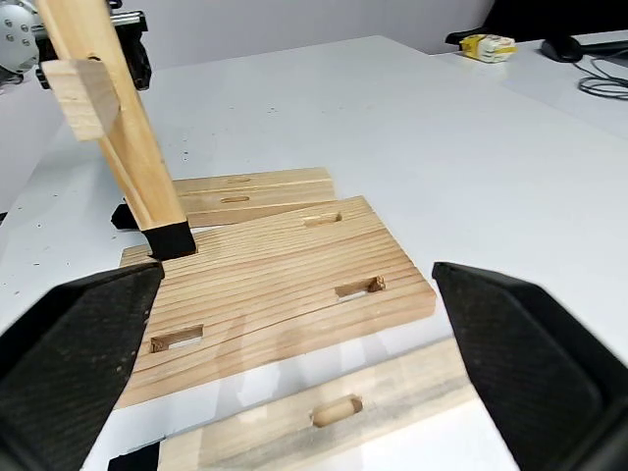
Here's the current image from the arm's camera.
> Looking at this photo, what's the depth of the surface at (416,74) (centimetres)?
Maybe 60.0 cm.
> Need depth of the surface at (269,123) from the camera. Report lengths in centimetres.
Its depth is about 48.7 cm.
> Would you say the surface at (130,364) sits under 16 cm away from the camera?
yes
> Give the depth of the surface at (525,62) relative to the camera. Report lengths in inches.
Looks like 24.1 in.
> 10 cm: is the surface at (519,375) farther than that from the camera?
no
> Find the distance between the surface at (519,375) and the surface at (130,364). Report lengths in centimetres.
9.2 cm or so.
